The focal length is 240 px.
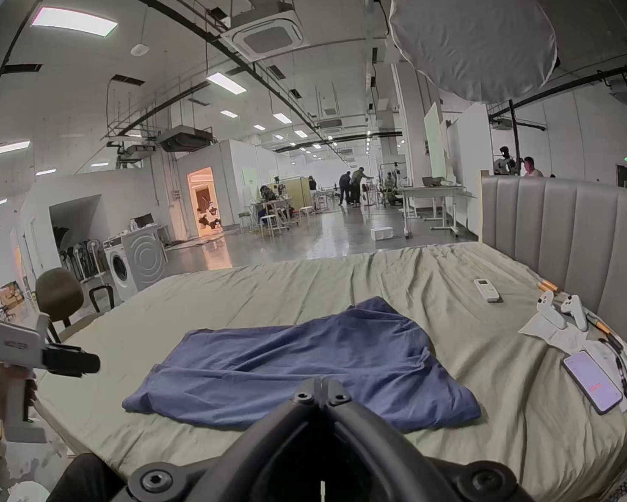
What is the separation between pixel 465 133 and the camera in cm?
271.2

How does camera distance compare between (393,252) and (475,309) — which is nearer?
(475,309)

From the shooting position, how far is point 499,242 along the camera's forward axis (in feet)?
2.898

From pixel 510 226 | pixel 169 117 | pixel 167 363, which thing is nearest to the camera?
pixel 167 363

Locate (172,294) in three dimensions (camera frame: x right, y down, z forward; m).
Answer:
(-0.708, 0.197, 1.054)

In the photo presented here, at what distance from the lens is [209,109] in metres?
6.811

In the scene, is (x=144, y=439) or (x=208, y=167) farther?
(x=208, y=167)

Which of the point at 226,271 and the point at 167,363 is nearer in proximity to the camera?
the point at 167,363

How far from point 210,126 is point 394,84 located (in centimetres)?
594.4

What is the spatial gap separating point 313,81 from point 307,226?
537.2 centimetres

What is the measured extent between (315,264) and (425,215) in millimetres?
4643

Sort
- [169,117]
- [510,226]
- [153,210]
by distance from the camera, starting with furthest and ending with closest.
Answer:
[153,210] > [169,117] > [510,226]

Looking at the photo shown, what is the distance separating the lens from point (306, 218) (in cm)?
720.2

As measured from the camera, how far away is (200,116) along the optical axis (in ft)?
21.910

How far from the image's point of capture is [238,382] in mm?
425

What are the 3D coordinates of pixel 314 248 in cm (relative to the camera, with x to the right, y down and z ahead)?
(1.9, -3.5, 373.6)

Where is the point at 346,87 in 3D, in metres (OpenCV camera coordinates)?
(1.071, -5.780, 7.243)

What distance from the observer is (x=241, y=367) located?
0.464 metres

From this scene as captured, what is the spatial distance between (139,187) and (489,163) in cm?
900.1

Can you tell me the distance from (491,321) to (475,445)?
0.350 meters

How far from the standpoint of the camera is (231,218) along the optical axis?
24.524 ft

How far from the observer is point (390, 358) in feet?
1.420

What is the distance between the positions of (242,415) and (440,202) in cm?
538.8
